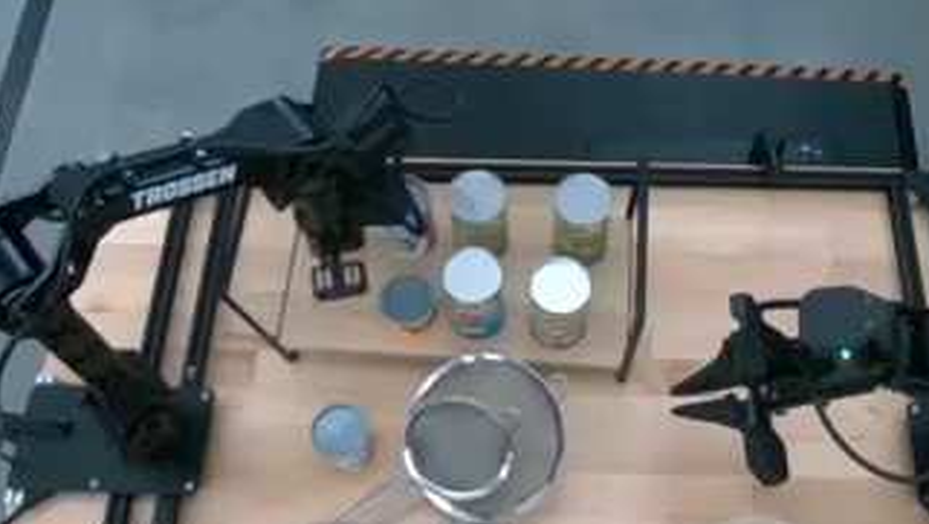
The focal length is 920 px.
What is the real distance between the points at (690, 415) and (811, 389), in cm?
12.2
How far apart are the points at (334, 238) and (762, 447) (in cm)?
48.2
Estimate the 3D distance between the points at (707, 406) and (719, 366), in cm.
4.1
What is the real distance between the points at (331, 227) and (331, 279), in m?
0.05
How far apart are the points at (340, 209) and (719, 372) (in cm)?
40.5
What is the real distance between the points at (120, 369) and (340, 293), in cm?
21.9
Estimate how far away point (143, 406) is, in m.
0.91
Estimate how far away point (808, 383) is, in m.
0.83
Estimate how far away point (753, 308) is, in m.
0.90
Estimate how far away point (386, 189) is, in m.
0.95
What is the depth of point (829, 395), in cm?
84.2
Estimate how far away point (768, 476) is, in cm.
83.8
